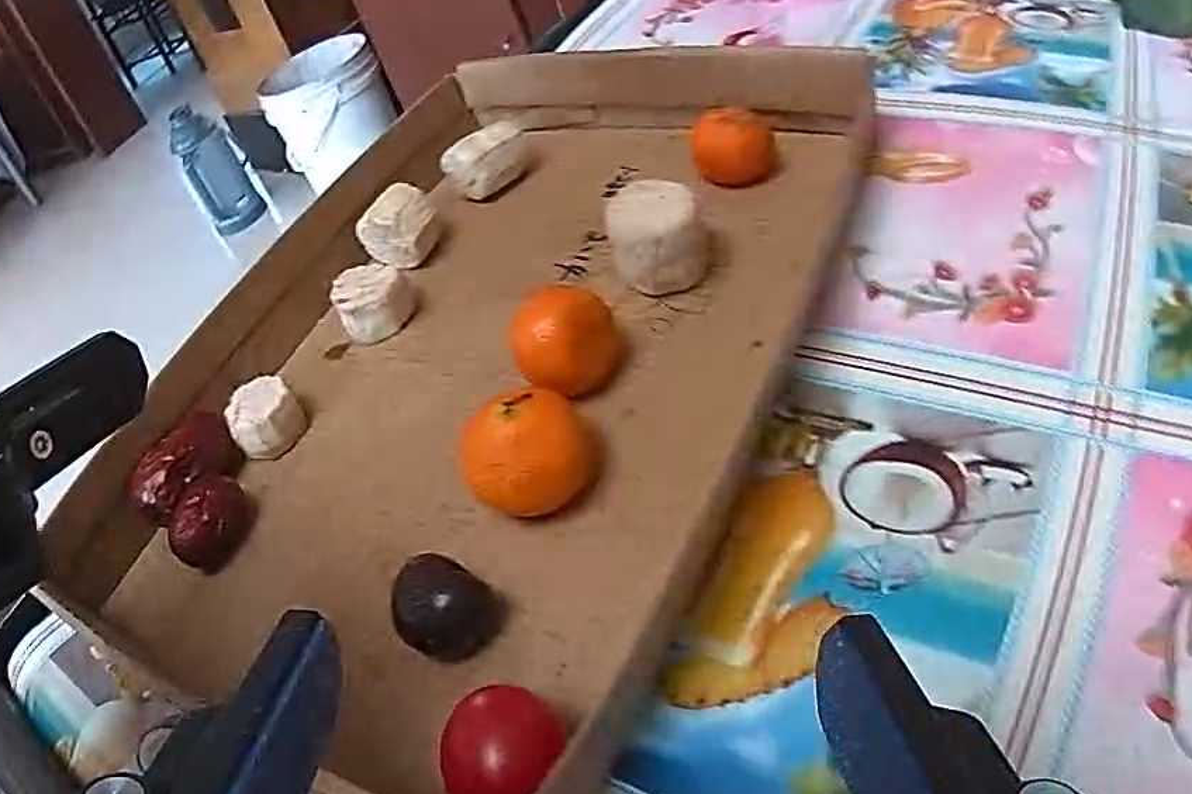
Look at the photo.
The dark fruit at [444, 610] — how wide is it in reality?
Something like 2.9 cm.
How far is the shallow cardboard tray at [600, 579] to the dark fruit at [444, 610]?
Straight line: 4.1 cm.
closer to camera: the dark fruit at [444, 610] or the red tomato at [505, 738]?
the red tomato
